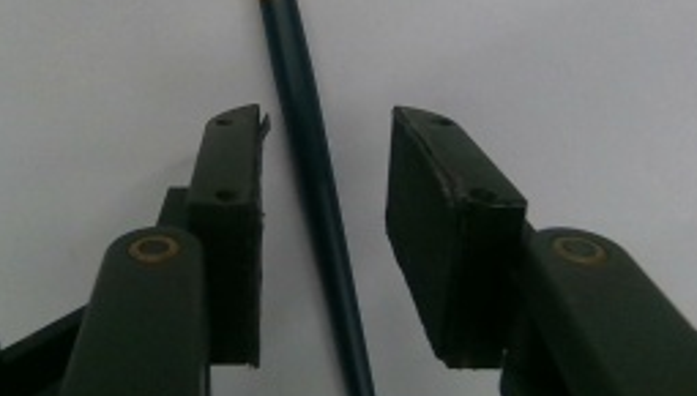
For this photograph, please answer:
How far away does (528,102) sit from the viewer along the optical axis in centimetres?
13.8

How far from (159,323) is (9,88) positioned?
8.6 cm

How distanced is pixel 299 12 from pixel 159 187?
0.159 ft

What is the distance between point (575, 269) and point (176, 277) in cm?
4.7

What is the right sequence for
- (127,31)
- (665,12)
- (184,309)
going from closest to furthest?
(184,309) < (127,31) < (665,12)

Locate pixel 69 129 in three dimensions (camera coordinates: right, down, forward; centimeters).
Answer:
(-6.0, -1.5, 12.0)

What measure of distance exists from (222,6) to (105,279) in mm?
76

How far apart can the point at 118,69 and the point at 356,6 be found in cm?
5.3

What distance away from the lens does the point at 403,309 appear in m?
0.142

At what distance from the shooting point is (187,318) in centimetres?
6.0

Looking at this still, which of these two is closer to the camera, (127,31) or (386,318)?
(127,31)

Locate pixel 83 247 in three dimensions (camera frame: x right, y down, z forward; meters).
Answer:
(-0.059, 0.011, 0.126)

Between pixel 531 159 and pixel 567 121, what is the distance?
1.2 centimetres

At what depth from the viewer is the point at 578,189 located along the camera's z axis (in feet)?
0.472

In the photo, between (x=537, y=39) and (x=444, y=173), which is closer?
(x=444, y=173)

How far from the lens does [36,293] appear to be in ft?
0.412

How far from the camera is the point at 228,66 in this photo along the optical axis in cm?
12.4

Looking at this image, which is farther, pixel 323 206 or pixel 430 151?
pixel 323 206

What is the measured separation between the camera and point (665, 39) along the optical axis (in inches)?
5.54

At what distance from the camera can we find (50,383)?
2.57 inches

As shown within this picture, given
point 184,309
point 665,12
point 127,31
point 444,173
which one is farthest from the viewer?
point 665,12

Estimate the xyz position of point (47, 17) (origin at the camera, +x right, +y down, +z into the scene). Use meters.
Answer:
(-0.063, -0.038, 0.115)

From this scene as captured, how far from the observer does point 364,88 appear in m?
0.130
